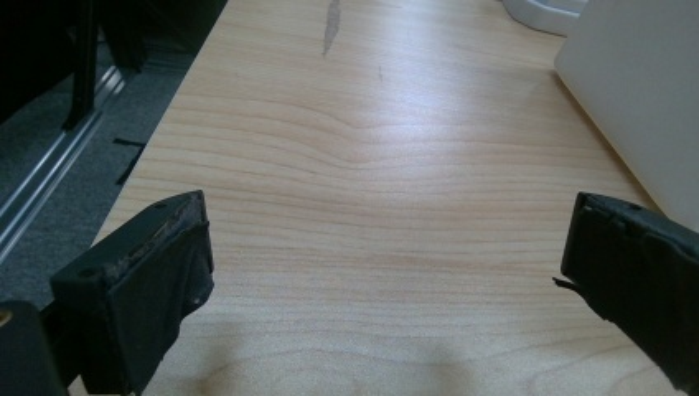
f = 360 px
Estimate the extra distance from the camera to the point at <462, 71> compared with the point at <325, 282>. Round it. Reply in plain English. 14 centimetres, approximately.
From the camera's point of view, is the point at <168, 60> more than 72 centimetres away? yes
Give the depth of the point at <561, 98> relative to the camera. Round it. Reply in plain English. I'd say 29 centimetres.
